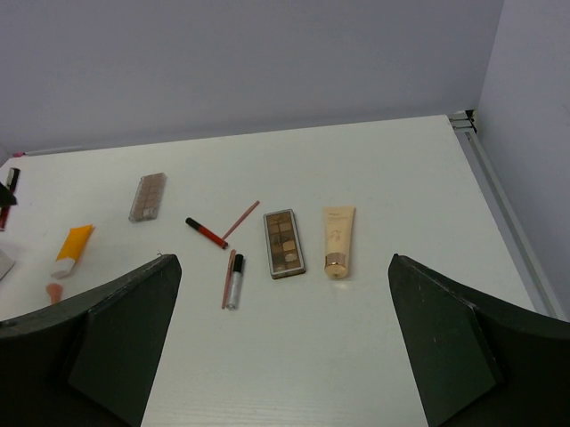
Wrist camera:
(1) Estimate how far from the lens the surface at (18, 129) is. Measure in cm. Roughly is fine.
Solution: Around 89 centimetres.
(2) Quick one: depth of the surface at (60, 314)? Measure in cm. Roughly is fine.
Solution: Around 8 centimetres.
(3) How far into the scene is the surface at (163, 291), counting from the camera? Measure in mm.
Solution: Around 129 millimetres.
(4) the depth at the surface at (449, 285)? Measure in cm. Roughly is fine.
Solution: Around 10 centimetres.
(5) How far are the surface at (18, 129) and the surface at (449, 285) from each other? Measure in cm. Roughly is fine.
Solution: Around 110 centimetres.
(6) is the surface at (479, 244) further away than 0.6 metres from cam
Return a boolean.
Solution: False
